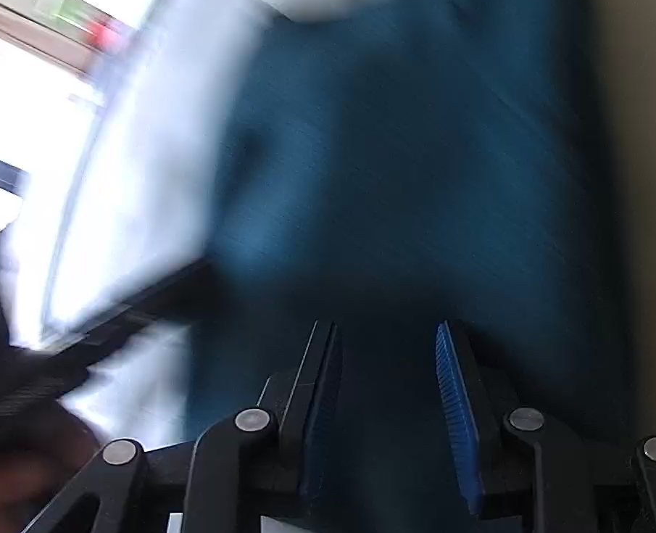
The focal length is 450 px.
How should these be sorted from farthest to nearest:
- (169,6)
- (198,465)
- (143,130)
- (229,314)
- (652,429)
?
(169,6) > (143,130) > (229,314) > (652,429) > (198,465)

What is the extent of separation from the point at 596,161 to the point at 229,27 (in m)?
0.446

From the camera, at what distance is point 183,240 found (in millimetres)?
354

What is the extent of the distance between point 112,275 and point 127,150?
20.9 centimetres

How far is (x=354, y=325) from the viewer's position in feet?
0.540

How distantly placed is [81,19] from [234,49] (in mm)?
2331

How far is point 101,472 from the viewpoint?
0.236 ft

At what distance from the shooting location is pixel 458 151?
5.85 inches

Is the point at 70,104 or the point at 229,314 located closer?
the point at 229,314

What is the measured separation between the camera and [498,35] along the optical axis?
14.5 centimetres

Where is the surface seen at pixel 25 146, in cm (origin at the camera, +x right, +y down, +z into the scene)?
(-179.0, -62.5, 208.2)

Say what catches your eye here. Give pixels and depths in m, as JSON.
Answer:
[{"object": "sweater", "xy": [413, 189], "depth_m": 0.159}]

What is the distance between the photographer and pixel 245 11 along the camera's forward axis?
42.8 centimetres

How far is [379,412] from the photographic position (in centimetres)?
15.2

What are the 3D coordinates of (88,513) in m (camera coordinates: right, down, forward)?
(-0.046, 0.046, 0.065)

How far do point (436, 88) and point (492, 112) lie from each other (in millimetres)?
31

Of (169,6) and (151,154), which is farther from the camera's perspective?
(169,6)

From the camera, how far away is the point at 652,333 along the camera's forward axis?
4.44 inches
